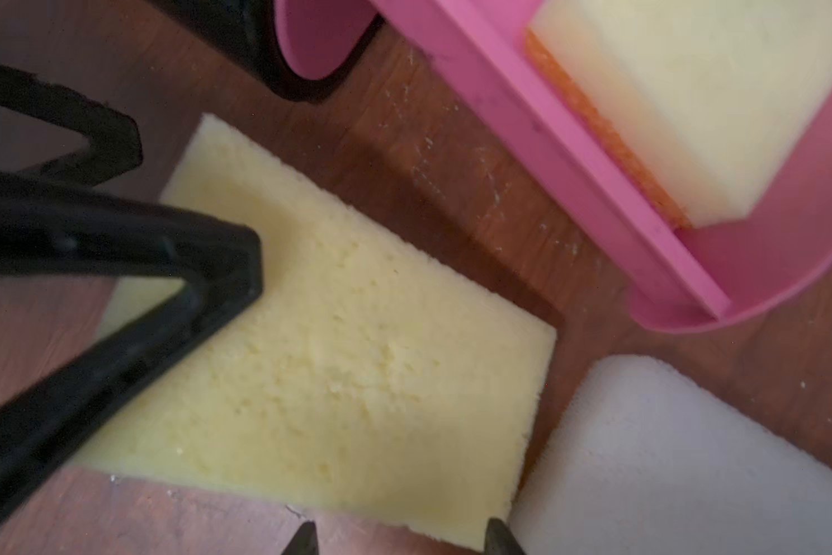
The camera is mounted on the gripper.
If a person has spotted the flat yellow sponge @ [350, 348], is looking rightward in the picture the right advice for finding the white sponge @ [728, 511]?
Yes
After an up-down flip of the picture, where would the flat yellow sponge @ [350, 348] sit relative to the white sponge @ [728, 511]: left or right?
Left
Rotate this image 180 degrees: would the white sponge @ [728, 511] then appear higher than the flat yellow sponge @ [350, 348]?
Yes
